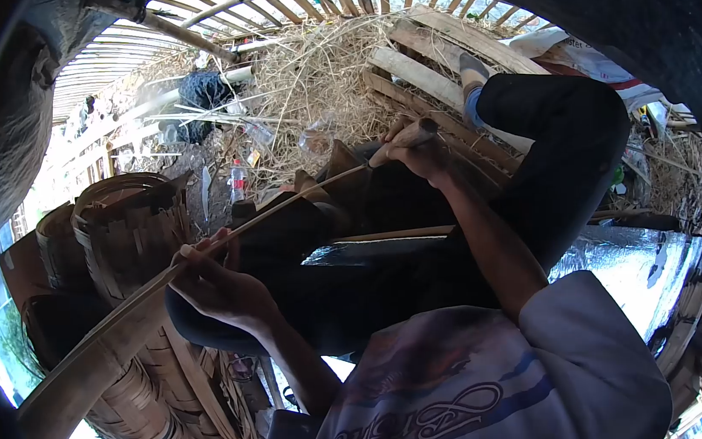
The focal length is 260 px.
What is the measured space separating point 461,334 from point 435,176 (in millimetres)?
229

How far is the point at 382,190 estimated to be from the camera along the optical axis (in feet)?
2.35

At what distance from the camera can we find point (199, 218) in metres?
1.27

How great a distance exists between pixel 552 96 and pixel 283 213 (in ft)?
1.71

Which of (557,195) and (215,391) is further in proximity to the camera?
(215,391)

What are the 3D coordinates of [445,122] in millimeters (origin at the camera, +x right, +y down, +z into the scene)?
(273, -285, 692)

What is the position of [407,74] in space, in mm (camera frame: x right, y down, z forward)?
(159, -420, 663)

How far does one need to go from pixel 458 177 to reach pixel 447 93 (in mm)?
446

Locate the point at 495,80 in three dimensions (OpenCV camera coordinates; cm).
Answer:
(32.1, -31.7, 46.4)

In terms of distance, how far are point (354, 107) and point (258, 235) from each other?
64.0 cm

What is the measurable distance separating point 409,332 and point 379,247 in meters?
0.24

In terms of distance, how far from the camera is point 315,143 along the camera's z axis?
96.5 centimetres

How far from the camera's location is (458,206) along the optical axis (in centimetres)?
36.1

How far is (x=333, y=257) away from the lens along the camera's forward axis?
551mm

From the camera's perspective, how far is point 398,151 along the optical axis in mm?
391

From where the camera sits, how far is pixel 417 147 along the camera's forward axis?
38.2cm

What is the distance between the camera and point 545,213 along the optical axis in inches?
11.07

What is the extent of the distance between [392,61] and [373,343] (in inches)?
28.42

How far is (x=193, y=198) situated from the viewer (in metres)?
1.27
